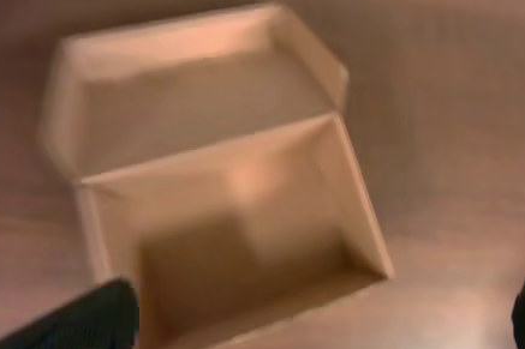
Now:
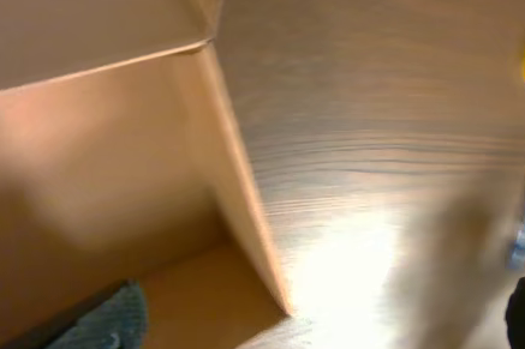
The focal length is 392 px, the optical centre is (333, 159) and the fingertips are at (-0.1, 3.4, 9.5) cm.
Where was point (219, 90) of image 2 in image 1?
[349, 150]
